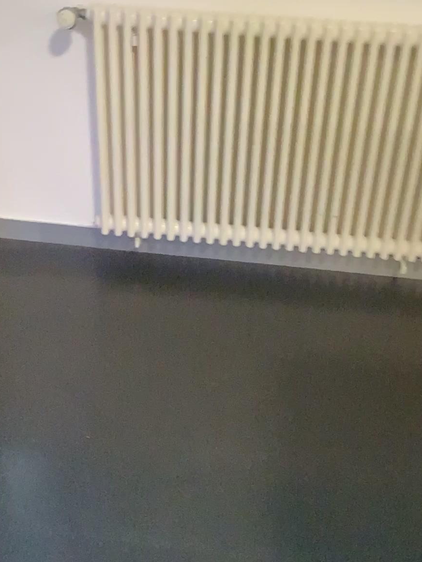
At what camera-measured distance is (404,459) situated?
6.29 ft

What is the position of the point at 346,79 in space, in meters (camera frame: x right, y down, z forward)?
(0.41, -0.61, 2.34)

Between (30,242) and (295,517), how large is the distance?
1521 mm

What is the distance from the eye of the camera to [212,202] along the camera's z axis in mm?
2601

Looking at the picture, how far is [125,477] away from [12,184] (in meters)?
1.34

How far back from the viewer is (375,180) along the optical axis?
250 cm

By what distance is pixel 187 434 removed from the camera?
1967 millimetres

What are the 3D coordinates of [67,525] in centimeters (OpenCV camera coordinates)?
(-32, 54, 169)

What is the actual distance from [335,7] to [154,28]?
54 centimetres

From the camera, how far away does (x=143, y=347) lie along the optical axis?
230 cm

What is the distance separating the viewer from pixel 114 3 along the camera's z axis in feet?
7.73

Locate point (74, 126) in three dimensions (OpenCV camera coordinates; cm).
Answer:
(-46, -52, 260)

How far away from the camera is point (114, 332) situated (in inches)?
92.8

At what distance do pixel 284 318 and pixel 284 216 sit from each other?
1.18 ft

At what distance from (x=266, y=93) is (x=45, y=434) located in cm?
123

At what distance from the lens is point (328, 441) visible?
1.97 metres

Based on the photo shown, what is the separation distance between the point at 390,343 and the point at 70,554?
1183mm

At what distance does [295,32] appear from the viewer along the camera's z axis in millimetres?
2285
